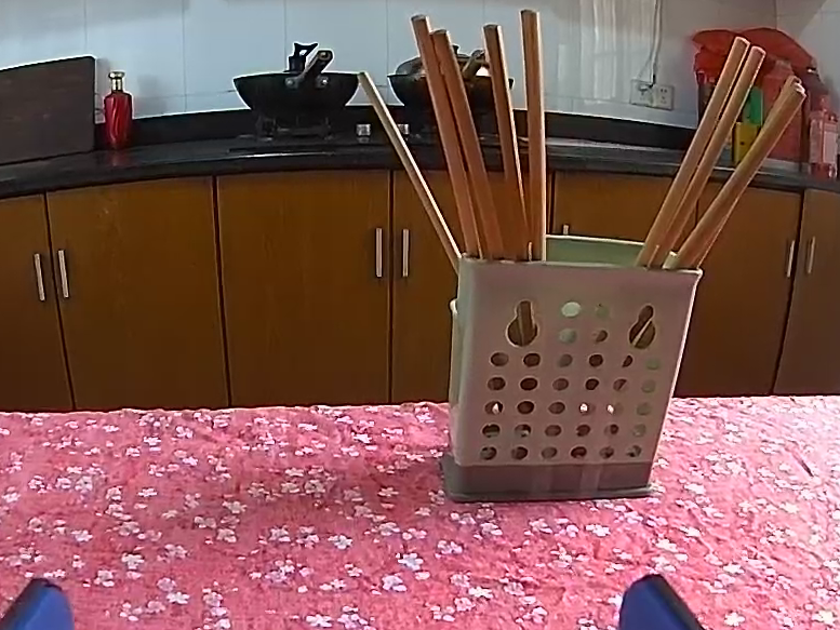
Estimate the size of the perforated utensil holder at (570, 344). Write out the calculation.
True span: about 15.1 cm
Edges: (561, 497), (581, 238)
Apparent span = sqrt((581 - 561)^2 + (497 - 238)^2) = 260 px
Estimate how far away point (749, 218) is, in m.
1.456
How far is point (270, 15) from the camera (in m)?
1.648
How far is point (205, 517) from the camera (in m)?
0.361
